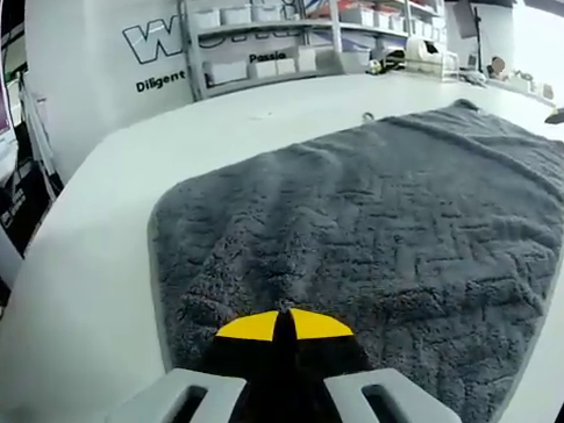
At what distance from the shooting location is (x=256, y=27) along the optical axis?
198.6 cm

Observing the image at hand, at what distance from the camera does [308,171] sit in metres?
0.250

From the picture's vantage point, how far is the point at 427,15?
2.851 meters

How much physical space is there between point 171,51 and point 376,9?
323.5 centimetres

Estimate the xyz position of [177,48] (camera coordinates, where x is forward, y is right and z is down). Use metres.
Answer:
(1.983, -1.095, -1.690)

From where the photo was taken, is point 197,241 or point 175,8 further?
point 175,8

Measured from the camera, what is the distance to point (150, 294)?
0.145 metres

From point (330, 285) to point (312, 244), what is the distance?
36 millimetres

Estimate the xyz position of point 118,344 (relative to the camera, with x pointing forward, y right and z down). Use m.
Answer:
(0.112, -0.102, 0.084)

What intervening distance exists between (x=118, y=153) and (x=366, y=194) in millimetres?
542

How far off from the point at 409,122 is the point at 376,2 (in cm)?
408.5

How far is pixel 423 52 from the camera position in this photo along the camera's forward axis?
3.348ft

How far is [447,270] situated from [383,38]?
4342 mm

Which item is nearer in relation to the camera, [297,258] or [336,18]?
[297,258]

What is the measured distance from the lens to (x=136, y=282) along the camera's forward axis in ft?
0.507

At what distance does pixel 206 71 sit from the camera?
80.74 inches

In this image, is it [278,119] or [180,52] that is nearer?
[278,119]

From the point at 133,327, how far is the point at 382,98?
68.9cm

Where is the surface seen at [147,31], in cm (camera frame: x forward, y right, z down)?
(172.1, -137.9, -181.0)

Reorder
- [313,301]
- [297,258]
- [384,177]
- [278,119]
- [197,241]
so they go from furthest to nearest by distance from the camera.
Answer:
[278,119], [384,177], [197,241], [297,258], [313,301]

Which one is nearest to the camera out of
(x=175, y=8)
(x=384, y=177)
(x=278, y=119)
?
(x=384, y=177)

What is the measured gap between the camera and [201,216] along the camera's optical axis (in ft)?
0.678

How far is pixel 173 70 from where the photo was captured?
2.087m
